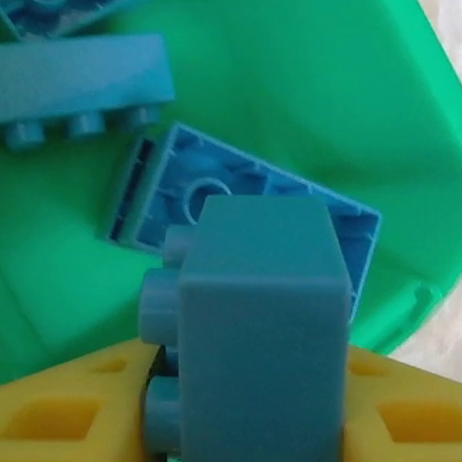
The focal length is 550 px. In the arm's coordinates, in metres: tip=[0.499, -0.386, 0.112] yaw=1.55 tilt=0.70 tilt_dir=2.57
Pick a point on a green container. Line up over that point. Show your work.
Green container: pixel (357, 21)
Going straight down, the gripper lands at: (127, 305)
Gap right in the picture ~ 0.037 m
Gap up in the picture ~ 0.073 m
Picture right, in the arm's axes = (cos(yaw), sin(yaw)) = (cos(1.55), sin(1.55)) = (0.021, 1.000)
Picture up, in the arm's axes = (-sin(yaw), cos(yaw)) = (-1.000, 0.021)
Move = gap right * picture right + gap up * picture up = 0.037 * (0.021, 1.000) + 0.073 * (-1.000, 0.021) = (-0.072, 0.039) m
Target = tip + move = (0.499, -0.386) + (-0.072, 0.039) = (0.427, -0.347) m
Length of the move = sqrt((-0.072)**2 + 0.039**2) = 0.082 m
Already lined up (within 0.02 m)? 0.082 >= 0.02, so no
